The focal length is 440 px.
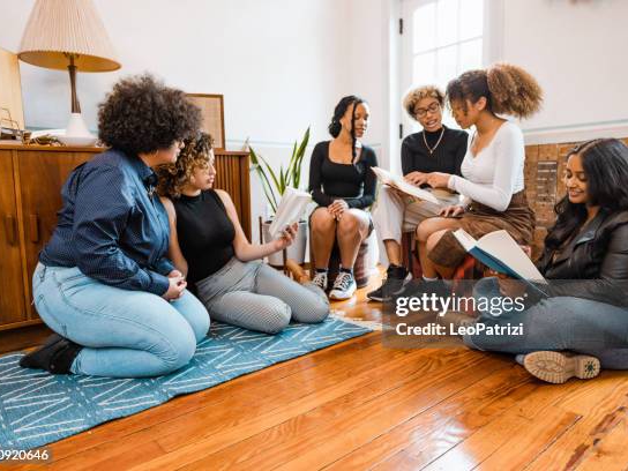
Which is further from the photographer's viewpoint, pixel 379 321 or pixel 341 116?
pixel 341 116

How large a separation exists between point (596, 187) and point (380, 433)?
1024 millimetres

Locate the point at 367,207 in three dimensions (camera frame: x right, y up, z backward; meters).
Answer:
(0.33, 0.17, -2.70)

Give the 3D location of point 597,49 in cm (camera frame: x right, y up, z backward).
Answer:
(154, 101, -240)

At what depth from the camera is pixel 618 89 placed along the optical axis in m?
2.35

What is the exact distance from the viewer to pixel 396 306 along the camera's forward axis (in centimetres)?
224

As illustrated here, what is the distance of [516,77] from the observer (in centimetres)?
193

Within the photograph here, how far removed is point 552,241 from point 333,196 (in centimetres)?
135

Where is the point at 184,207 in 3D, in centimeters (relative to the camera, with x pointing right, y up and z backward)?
(-54, 12, -184)

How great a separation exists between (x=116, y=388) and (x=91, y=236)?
0.48 m

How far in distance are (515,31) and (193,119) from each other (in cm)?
219

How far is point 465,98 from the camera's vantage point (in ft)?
6.43

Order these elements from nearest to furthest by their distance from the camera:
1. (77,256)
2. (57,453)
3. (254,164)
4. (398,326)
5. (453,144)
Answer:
1. (57,453)
2. (77,256)
3. (398,326)
4. (453,144)
5. (254,164)

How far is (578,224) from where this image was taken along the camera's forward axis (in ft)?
5.02

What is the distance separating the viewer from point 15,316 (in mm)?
1733

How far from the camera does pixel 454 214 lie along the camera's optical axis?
2034 millimetres

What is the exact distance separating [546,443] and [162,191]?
5.17ft

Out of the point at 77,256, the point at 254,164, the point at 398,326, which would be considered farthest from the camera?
the point at 254,164

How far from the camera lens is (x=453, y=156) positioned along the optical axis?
2.38 meters

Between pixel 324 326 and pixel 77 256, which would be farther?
pixel 324 326

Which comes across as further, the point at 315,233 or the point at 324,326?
the point at 315,233

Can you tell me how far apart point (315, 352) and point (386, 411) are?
50 centimetres

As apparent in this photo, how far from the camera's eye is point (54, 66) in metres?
2.20
